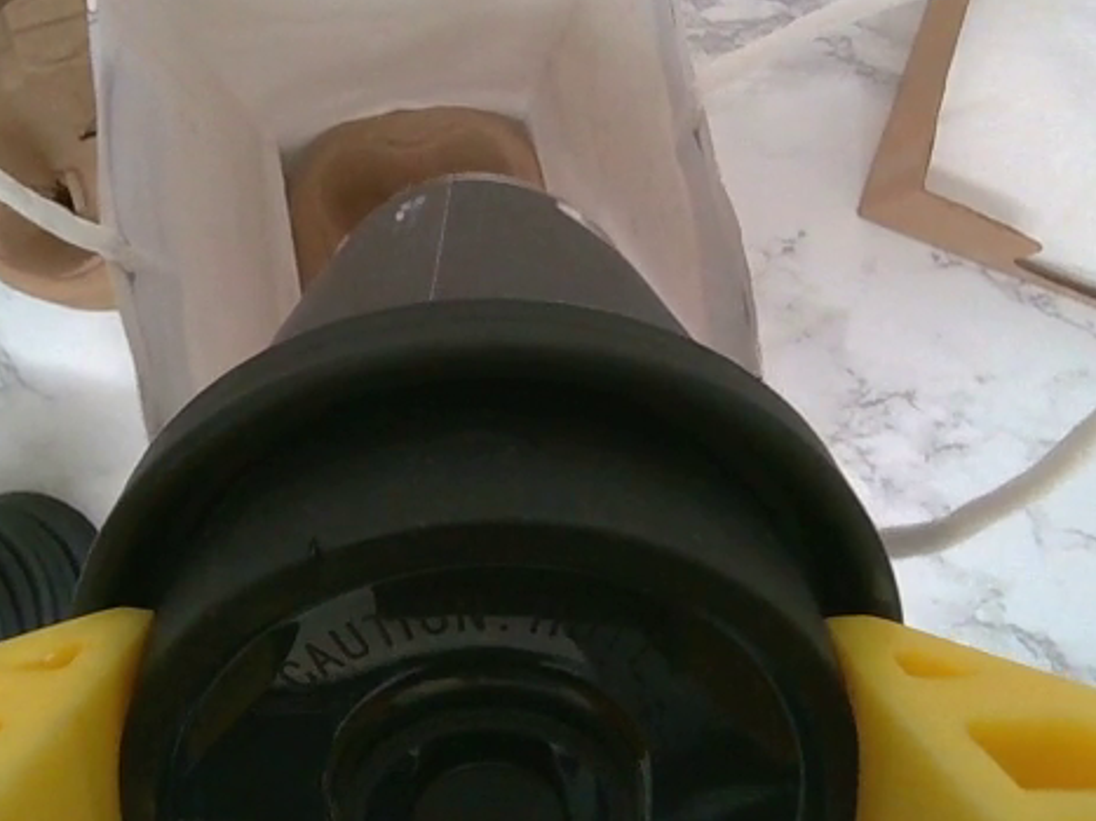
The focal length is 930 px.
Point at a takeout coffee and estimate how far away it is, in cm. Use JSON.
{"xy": [482, 514], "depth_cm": 7.2}
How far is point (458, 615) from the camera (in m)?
0.076
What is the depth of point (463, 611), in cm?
7.5
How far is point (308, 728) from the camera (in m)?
0.079
